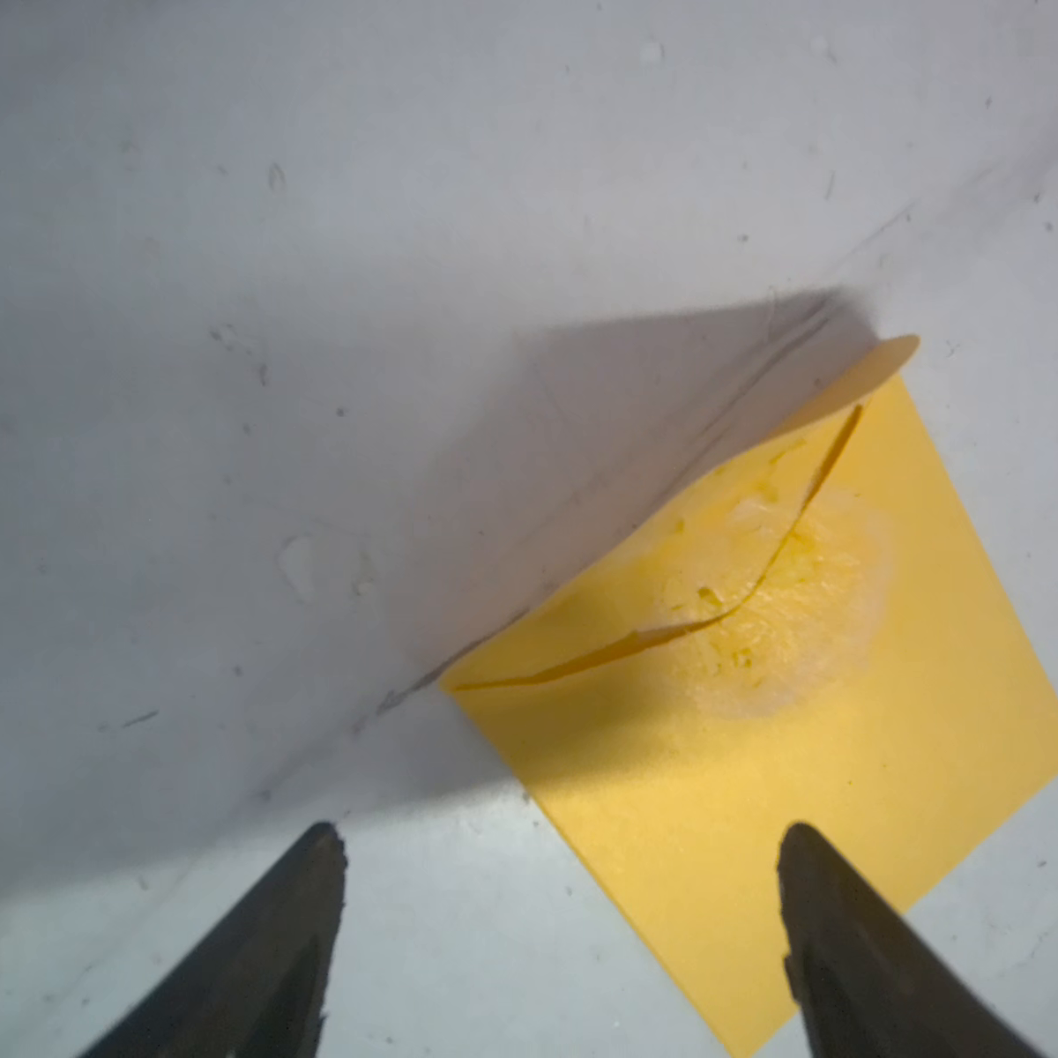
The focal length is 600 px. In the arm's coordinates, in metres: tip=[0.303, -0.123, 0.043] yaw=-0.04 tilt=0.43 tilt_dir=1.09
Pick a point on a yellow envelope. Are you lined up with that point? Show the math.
Yellow envelope: pixel (779, 666)
Going straight down, the gripper lands at: (545, 777)
Gap right in the picture: about 0.050 m
Gap up in the picture: about 0.019 m
Picture right, in the arm's axes = (cos(yaw), sin(yaw)) = (cos(-0.04), sin(-0.04)) = (0.999, -0.040)
Picture up, in the arm's axes = (-sin(yaw), cos(yaw)) = (0.040, 0.999)
Move = gap right * picture right + gap up * picture up = 0.050 * (0.999, -0.040) + 0.019 * (0.040, 0.999) = (0.051, 0.017) m
Goal = tip + move = (0.303, -0.123) + (0.051, 0.017) = (0.354, -0.106) m
Length of the move = sqrt(0.051^2 + 0.017^2) = 0.054 m
Lined up (within 0.02 m)? 0.054 >= 0.02, so no
